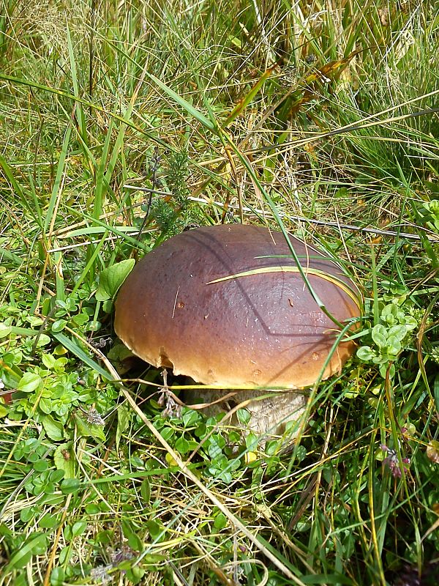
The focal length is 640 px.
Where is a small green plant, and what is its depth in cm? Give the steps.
Position in the image: (388, 338)
Edges: (376, 364), (403, 306)
Size in the image = √((403 - 376)² + (364 - 306)²) = 64 px
Real size ≈ 3.6 cm
Depth = focal length × real size / size in the image = 640 × 3.6 / 64 = 36.0 cm
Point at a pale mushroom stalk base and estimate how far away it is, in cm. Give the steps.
Position in the image: (257, 408)
Edges: (184, 398), (303, 414)
Size in the image = √((303 - 184)² + (414 - 398)²) = 120 px
Real size ≈ 7.1 cm
Depth = focal length × real size / size in the image = 640 × 7.1 / 120 = 37.9 cm
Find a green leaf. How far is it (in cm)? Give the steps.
Position in the image: (81, 354)
Edges: (54, 333), (112, 379)
Size in the image = √((112 - 54)² + (379 - 333)²) = 74 px
Real size ≈ 4.5 cm
Depth = focal length × real size / size in the image = 640 × 4.5 / 74 = 38.9 cm
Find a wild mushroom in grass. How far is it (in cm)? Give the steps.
Position in the image: (240, 316)
Edges: (121, 288), (352, 347)
Size in the image = √((352 - 121)² + (347 - 288)²) = 238 px
Real size ≈ 12.8 cm
Depth = focal length × real size / size in the image = 640 × 12.8 / 238 = 34.4 cm
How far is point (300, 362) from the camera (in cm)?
33.4
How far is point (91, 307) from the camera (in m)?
0.42
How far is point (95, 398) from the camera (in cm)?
38.4
